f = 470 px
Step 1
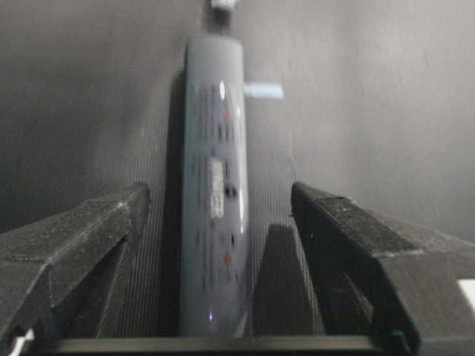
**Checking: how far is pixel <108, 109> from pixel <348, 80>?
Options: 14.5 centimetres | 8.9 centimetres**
8.9 centimetres

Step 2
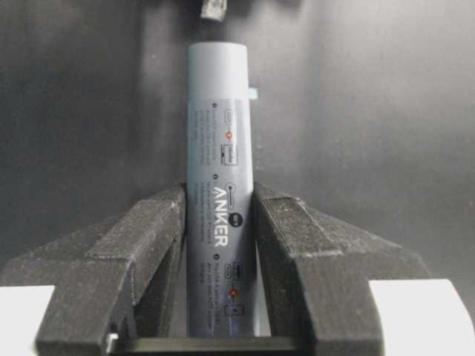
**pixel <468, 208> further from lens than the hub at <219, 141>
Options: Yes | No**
Yes

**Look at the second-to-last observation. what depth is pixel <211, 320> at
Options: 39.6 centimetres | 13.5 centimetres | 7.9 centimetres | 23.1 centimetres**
13.5 centimetres

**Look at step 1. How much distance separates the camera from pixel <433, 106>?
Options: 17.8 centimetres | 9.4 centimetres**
17.8 centimetres

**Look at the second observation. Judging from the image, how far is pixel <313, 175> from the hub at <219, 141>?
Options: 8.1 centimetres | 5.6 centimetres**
8.1 centimetres

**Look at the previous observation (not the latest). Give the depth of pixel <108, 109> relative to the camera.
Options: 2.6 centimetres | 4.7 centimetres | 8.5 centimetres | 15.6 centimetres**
15.6 centimetres

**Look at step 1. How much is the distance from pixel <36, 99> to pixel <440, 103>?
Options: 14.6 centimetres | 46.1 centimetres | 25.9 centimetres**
14.6 centimetres

